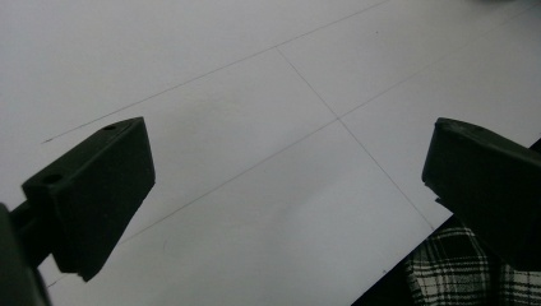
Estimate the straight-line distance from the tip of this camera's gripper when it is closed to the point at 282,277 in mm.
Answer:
103

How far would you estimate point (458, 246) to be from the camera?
191 mm

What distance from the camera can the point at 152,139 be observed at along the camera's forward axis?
20.3 cm

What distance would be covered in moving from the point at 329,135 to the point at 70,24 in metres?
0.247

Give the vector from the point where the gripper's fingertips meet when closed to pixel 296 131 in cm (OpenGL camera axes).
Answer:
(1.6, 1.2, -11.1)

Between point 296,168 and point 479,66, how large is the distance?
0.737 feet

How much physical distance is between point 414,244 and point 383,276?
3.3cm

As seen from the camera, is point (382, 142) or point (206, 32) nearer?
point (382, 142)

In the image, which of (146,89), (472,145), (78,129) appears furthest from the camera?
(146,89)

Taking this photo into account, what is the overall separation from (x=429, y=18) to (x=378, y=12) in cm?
5.8

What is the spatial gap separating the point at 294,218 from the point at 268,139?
6.3 centimetres

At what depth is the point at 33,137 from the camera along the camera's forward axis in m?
0.194

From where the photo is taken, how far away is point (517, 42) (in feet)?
0.976

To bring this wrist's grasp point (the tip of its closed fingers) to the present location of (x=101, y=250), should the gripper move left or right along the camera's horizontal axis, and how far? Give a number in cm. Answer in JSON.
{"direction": "left", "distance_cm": 4.6}

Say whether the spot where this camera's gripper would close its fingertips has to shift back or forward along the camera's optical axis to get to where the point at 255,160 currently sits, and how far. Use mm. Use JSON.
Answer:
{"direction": "forward", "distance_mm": 97}

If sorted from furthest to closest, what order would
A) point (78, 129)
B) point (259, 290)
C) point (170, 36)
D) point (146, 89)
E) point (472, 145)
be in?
point (170, 36)
point (146, 89)
point (78, 129)
point (259, 290)
point (472, 145)

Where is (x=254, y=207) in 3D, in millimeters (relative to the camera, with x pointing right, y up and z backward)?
(-11, -37, -189)

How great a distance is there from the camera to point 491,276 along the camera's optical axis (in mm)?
182

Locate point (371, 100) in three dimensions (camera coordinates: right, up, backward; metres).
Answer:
(0.088, 0.047, -0.242)

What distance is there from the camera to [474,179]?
0.235 ft

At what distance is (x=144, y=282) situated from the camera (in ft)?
0.530

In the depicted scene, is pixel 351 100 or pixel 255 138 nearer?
pixel 255 138

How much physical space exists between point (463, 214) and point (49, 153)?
0.776 ft

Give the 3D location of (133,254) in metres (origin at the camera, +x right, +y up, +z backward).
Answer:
(-0.084, -0.062, -0.168)

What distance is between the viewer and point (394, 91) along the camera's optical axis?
0.249 m

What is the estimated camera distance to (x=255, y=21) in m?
0.271

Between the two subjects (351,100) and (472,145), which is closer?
(472,145)
